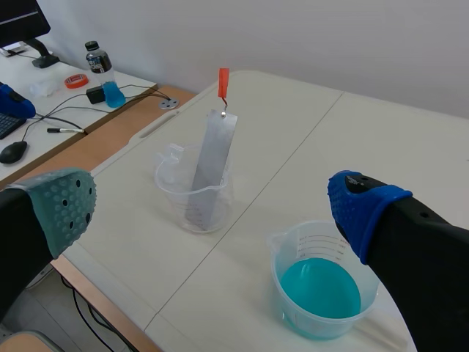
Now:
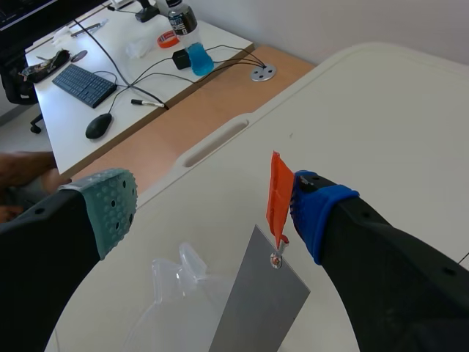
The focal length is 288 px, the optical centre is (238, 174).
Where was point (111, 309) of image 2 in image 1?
[109, 214]
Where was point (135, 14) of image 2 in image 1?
[34, 60]
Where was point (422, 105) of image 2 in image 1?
[273, 95]
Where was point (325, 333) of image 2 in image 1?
[244, 187]
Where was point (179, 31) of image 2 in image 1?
[97, 70]
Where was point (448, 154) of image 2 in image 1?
[287, 113]
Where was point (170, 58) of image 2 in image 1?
[83, 94]
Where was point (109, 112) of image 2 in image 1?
[23, 140]
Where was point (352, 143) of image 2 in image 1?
[241, 114]
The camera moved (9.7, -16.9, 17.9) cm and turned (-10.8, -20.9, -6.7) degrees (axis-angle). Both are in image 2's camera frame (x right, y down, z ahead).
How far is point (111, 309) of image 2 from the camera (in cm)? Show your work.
Same point in image 1: (109, 214)
Lens distortion: small
Without the rotation = (109, 214) rotated by (10.8, 20.9, 6.7) degrees = (222, 150)
Parallax in y = 150 - 309 = -159 px
Pixels from centre = 150 - 174 = -24 px
Depth = (focal length · move down - pixels from centre · move ahead) / parallax = (288 · (-16.9) - (-24) · 17.9) / (-159) = (-4867.2 - (-429.6)) / (-159) = -4437.6 / (-159) = 27.9 cm
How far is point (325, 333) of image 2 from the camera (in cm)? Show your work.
Same point in image 1: (244, 187)
Lens distortion: small
Without the rotation = (244, 187) rotated by (10.8, 20.9, 6.7) degrees = (357, 138)
Parallax in y = 138 - 333 = -195 px
Pixels from centre = 138 - 174 = -36 px
Depth = (focal length · move down - pixels from centre · move ahead) / parallax = (288 · (-16.9) - (-36) · 17.9) / (-195) = (-4867.2 - (-644.4)) / (-195) = -4222.8 / (-195) = 21.7 cm
